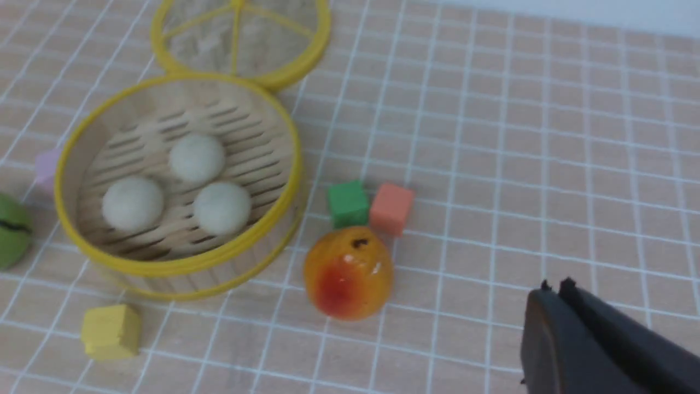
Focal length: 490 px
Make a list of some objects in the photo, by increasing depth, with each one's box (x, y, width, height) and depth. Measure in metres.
orange pumpkin: [304, 227, 89, 94], 0.400 m
yellow block: [81, 304, 60, 57], 0.410 m
green round vegetable: [0, 193, 32, 77], 0.445 m
white egg: [193, 182, 59, 53], 0.446 m
white egg: [102, 176, 63, 56], 0.449 m
pink block: [370, 183, 45, 54], 0.477 m
white egg: [169, 134, 56, 50], 0.478 m
green block: [328, 181, 42, 48], 0.480 m
pink block: [35, 148, 27, 46], 0.505 m
yellow-rimmed round basket: [55, 74, 251, 226], 0.531 m
yellow-rimmed round basket: [151, 0, 180, 91], 0.610 m

